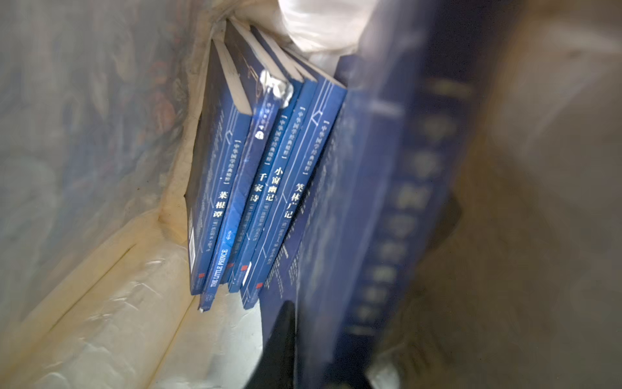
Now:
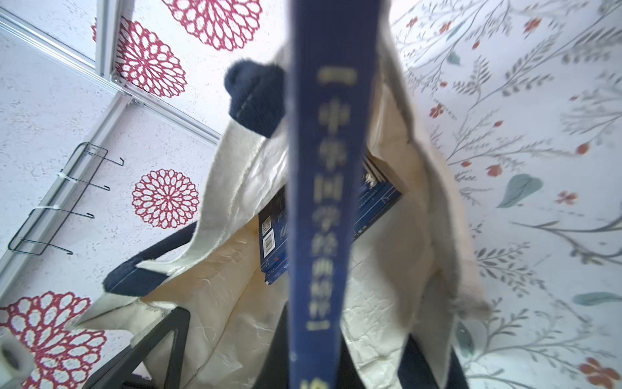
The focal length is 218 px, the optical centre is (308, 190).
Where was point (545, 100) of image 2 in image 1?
out of view
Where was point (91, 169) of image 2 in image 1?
out of view
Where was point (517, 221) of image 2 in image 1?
out of view
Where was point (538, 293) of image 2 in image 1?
out of view
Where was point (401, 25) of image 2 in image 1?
out of view
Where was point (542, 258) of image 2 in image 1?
out of view
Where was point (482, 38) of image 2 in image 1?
out of view
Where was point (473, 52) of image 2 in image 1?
out of view
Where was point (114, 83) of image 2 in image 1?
out of view
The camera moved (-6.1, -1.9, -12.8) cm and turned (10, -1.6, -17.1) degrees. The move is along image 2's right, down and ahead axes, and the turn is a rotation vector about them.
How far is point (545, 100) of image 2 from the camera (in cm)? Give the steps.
Match in image 1: out of view, so can't triangulate
Estimated depth ~ 19.2 cm
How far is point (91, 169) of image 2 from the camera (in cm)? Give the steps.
Match in image 1: out of view, so can't triangulate
Estimated depth ~ 53.2 cm
